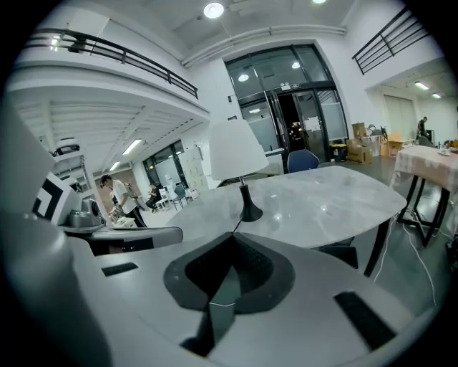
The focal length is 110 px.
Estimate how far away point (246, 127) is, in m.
0.319
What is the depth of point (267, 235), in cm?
31.0
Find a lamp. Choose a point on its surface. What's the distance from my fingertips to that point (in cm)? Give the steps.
Where the fingertips would meet: pixel (225, 231), depth ≈ 10.7 cm
Lamp: pixel (239, 150), depth ≈ 31.3 cm
Forward = object depth - fingertip depth = 31.3 - 10.7 = 20.6 cm
Right of the fingertips ≈ 2.9 cm
Down from the fingertips ≈ -14.0 cm
Straight-line distance = sqrt(forward^2 + right^2 + down^2) = sqrt(20.6^2 + 2.9^2 + (-14.0)^2) = 25.1 cm
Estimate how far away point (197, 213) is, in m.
0.611
